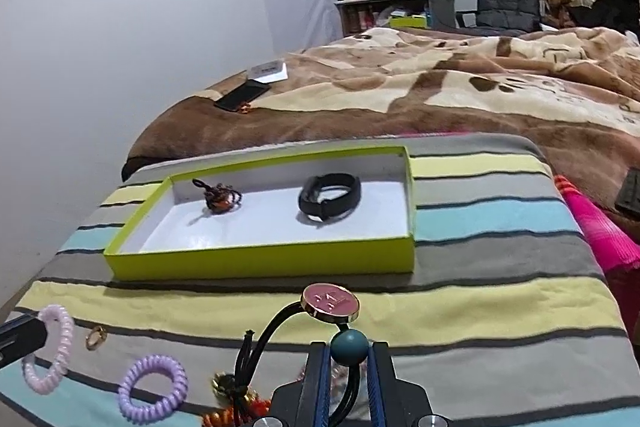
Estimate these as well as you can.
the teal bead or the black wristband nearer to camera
That's the teal bead.
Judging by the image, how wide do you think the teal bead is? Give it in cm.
Best guess: 1.2 cm.
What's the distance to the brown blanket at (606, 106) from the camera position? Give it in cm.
Close to 62.9 cm.
